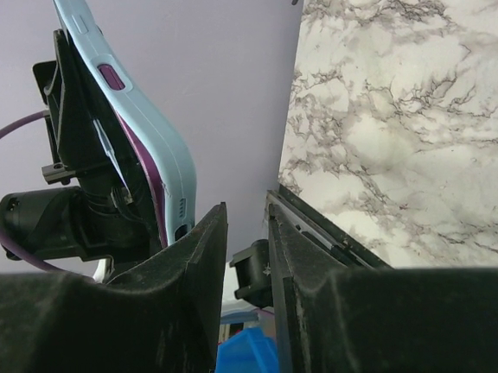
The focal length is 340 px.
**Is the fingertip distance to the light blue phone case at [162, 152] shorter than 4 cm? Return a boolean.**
False

